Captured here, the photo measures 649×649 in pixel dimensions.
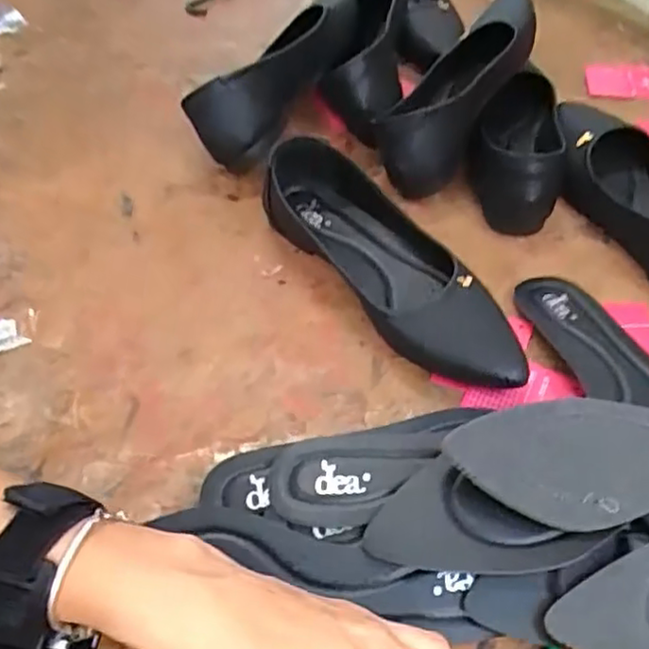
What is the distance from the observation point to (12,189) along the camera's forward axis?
56.6cm

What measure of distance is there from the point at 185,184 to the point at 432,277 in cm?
23.1

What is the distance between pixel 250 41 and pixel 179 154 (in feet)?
0.65

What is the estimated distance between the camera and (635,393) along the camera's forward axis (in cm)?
39.5

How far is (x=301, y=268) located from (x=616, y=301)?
0.24m

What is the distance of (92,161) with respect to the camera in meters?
0.60

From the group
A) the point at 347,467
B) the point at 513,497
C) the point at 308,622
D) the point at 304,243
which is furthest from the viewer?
the point at 304,243

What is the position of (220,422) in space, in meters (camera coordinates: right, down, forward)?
(-0.064, 0.062, 0.426)

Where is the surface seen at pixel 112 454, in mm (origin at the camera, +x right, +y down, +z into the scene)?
(-127, 80, 418)

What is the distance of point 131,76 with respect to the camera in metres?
0.72

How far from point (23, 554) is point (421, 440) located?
0.21m

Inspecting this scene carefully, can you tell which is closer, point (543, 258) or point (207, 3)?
point (543, 258)

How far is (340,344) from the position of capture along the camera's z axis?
46.6 centimetres

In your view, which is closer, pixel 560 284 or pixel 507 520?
pixel 507 520

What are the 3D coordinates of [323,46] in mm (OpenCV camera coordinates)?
(1, -278, 686)

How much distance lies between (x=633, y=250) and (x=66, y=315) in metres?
0.42

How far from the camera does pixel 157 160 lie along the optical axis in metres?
0.60

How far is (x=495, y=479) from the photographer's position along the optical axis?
1.141 feet

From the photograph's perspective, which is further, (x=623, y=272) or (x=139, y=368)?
(x=623, y=272)

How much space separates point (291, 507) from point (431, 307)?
156 millimetres

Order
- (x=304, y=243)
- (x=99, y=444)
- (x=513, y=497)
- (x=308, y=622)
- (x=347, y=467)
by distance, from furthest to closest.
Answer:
(x=304, y=243) > (x=99, y=444) > (x=347, y=467) > (x=513, y=497) > (x=308, y=622)

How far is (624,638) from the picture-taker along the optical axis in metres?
0.31

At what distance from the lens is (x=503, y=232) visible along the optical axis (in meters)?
0.54
